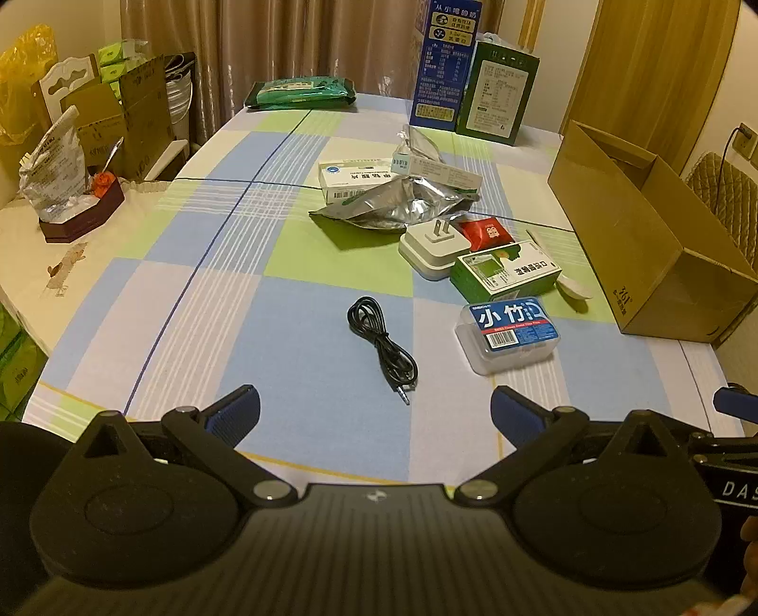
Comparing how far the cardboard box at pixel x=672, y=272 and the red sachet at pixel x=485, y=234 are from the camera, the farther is the red sachet.
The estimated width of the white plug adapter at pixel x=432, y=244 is 5.9 cm.
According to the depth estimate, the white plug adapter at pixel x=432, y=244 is 34.8 cm from the camera.
